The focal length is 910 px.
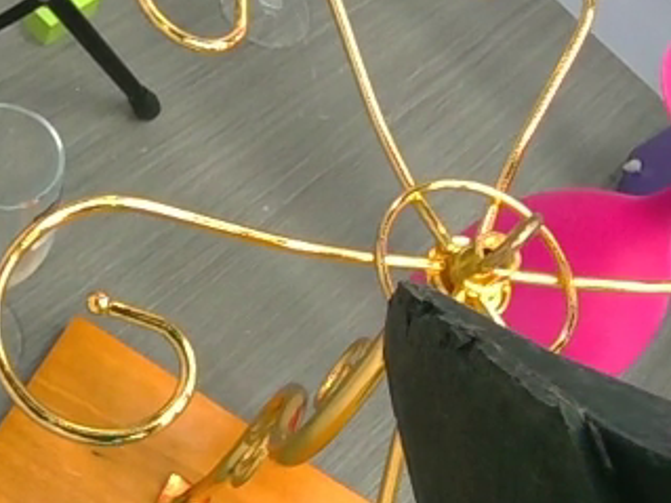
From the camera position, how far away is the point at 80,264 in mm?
551

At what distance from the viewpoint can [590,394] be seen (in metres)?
0.102

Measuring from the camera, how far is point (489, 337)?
0.386 ft

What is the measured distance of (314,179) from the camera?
25.61 inches

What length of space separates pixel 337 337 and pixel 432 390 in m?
0.476

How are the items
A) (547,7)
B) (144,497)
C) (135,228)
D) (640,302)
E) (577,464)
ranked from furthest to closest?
(547,7)
(135,228)
(144,497)
(640,302)
(577,464)

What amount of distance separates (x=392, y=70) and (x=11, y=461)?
0.420m

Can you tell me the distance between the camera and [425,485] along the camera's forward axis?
0.135m

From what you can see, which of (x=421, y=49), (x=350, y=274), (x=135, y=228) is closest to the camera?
(x=135, y=228)

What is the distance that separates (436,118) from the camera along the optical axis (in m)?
0.721

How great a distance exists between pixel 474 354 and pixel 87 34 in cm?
44.9

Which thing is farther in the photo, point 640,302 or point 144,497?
point 144,497

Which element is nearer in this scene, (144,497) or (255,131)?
(144,497)

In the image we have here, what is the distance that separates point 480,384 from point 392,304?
0.037m

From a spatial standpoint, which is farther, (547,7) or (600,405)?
(547,7)

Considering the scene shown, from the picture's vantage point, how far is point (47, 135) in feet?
1.123

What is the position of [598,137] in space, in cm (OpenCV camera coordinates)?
(20.4, -9.3, 78.1)

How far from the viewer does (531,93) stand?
0.775 meters

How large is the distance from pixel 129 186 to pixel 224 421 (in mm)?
168

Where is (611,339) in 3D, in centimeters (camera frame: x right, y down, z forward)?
(9.6, 3.1, 35.9)

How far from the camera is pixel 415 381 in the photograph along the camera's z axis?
0.137 meters

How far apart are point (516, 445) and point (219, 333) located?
0.476 meters

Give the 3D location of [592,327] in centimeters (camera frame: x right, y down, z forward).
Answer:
(8.8, 2.6, 35.0)
